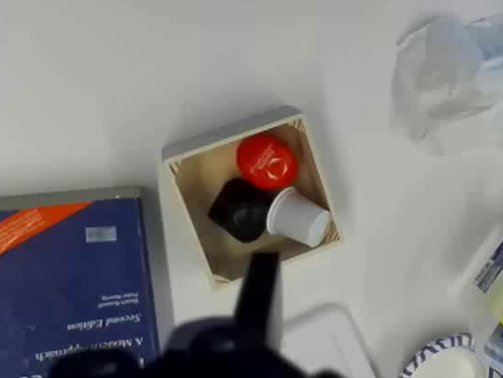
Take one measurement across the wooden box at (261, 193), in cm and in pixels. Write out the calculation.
Actual span ≈ 13.3 cm
Opposite edges: (188, 218), (320, 174)
Span in pixels = √((320 − 188)² + (218 − 174)²) = 139 px
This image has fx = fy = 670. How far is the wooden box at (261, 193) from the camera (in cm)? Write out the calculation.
Distance = focal length × actual span ÷ span in pixels = 670 × 13.3 ÷ 139 = 64.1 cm
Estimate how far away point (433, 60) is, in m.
0.663
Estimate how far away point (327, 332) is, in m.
0.716
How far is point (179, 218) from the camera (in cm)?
65.4
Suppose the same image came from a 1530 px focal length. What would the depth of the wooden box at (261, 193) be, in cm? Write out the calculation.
Distance = focal length × actual span ÷ span in pixels = 1530 × 13.3 ÷ 139 = 146.4 cm
